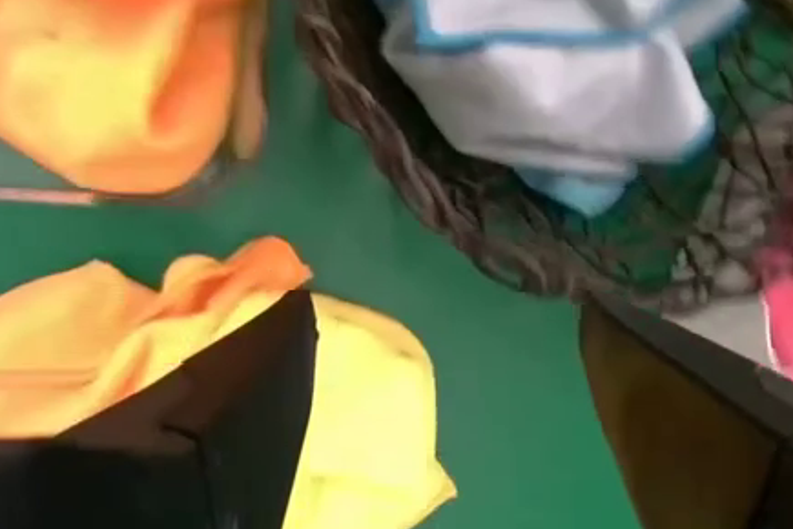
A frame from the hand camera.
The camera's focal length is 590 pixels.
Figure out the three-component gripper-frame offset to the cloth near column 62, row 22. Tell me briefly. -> Should be 5.3 inches to the left, 2.0 inches up and 5.3 inches forward.
